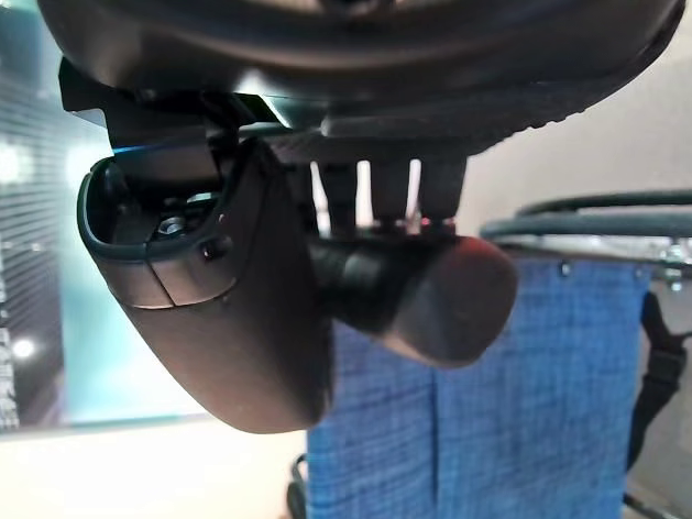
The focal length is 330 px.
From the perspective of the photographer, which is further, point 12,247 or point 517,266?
point 12,247

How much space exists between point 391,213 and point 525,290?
0.718 ft

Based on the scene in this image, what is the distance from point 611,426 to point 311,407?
373mm

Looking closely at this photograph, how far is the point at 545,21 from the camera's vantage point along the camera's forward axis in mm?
46

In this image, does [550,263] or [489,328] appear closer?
[489,328]

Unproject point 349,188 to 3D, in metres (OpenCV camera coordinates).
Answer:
(0.001, -0.024, 0.114)

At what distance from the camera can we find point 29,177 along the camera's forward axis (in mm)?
1029

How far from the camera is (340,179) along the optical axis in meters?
0.110

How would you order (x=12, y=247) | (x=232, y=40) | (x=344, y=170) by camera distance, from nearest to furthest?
1. (x=232, y=40)
2. (x=344, y=170)
3. (x=12, y=247)

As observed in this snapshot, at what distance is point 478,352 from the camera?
0.091 m

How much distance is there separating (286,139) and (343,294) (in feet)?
0.155

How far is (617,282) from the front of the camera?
330 millimetres

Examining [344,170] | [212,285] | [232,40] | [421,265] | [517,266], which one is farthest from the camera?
[517,266]

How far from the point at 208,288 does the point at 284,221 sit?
2.2 cm

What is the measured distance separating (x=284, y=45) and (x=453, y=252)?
2.39 inches

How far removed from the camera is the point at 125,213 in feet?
0.201

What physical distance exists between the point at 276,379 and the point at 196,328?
2.7 cm

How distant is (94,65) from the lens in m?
0.045

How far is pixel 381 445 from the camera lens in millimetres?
224

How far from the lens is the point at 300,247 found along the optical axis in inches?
3.19

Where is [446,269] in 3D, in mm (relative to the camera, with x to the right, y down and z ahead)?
(25, 3, 84)

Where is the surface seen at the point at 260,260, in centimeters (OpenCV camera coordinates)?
(-1.7, 0.0, 6.7)

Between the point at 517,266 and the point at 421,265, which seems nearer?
the point at 421,265
